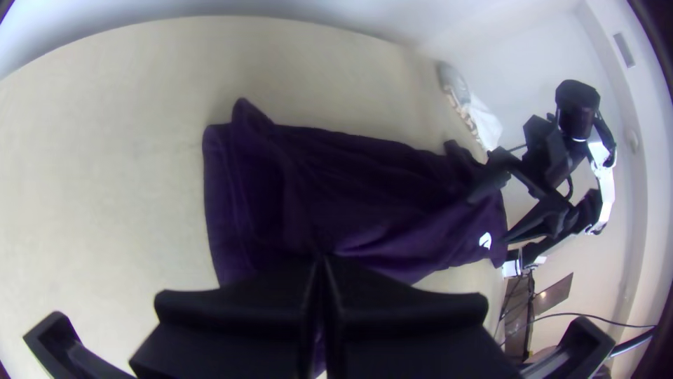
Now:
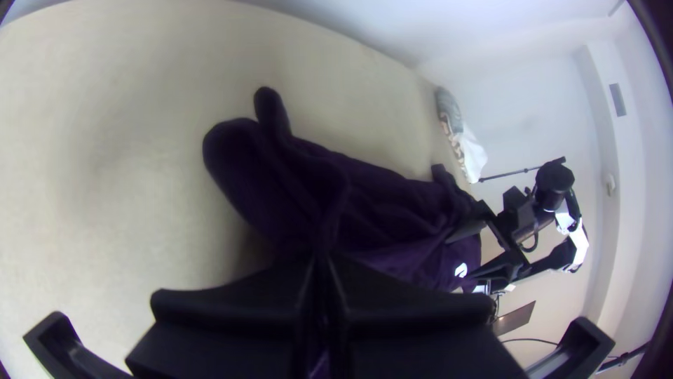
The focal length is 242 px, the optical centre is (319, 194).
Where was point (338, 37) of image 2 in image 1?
[309, 26]
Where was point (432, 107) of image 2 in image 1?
[435, 82]
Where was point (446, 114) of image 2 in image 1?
[450, 86]
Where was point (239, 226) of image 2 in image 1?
[207, 197]
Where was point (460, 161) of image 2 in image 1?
[473, 132]
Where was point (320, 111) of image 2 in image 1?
[290, 93]
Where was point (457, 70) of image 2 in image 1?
[459, 44]
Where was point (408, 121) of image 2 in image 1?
[401, 95]
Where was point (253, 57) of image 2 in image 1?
[218, 58]
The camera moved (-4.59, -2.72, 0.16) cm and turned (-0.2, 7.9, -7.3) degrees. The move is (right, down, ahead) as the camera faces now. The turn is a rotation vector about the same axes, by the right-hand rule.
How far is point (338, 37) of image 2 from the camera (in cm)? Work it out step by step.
Match in image 1: (309, 26)
Lens distortion: too large to triangulate
Depth by eye ≈ 26.7 cm
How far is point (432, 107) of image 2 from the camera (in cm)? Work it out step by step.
Match in image 1: (435, 82)
Lens distortion: too large to triangulate
Depth by eye ≈ 55.6 cm
